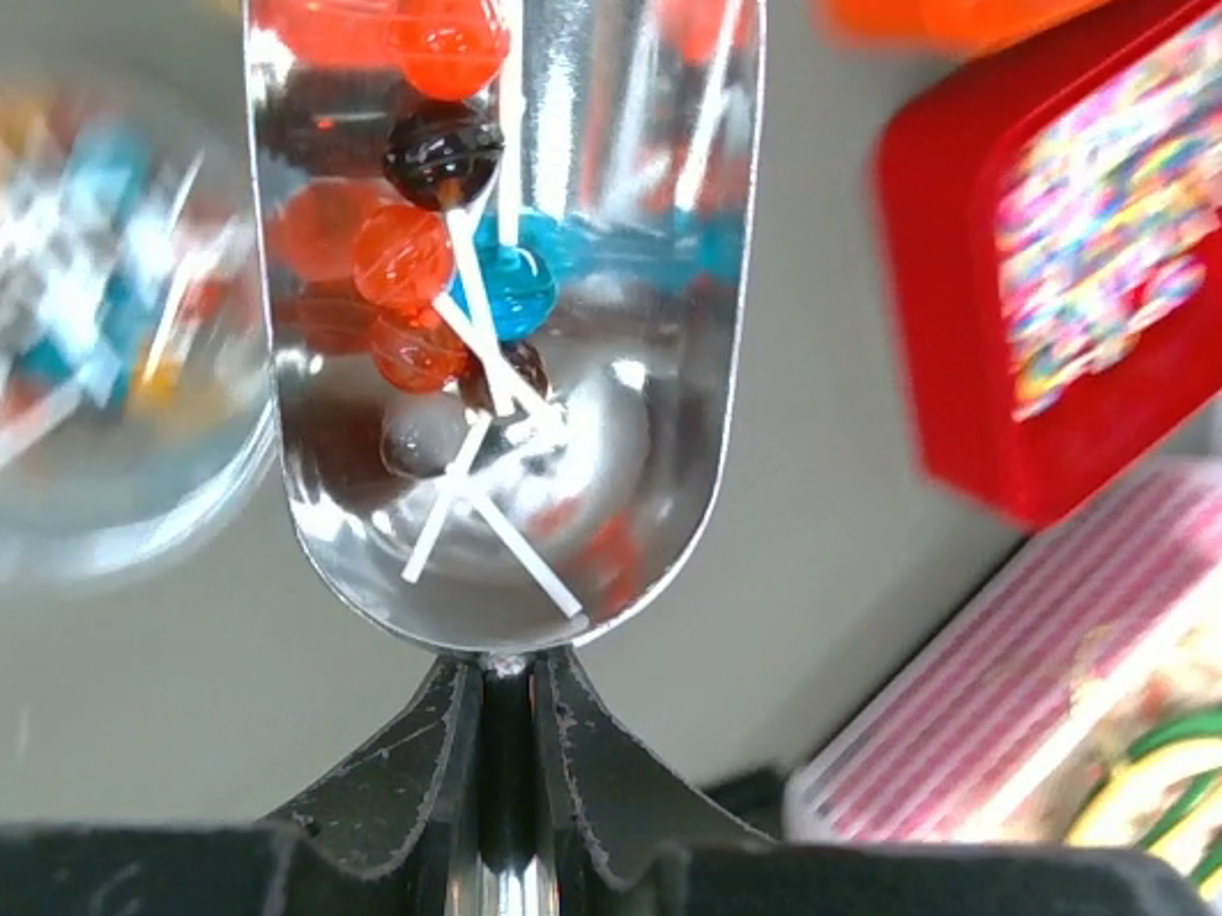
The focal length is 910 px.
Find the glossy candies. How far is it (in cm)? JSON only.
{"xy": [403, 247], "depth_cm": 10.8}
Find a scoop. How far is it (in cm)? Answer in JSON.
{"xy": [502, 436], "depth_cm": 11.7}
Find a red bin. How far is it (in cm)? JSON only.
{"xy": [963, 367], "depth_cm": 36.1}
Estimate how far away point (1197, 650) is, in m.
0.446
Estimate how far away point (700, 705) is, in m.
0.430
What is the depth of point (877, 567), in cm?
44.8
